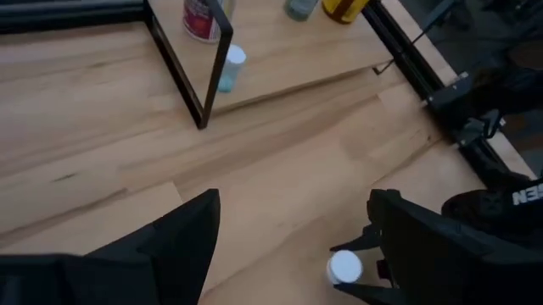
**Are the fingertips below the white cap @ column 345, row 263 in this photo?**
no

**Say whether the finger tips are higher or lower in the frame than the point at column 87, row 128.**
lower

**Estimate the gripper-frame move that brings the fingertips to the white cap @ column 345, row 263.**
right 7.2 cm; down 16.7 cm; forward 15.4 cm

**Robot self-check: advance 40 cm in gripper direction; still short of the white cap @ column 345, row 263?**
no

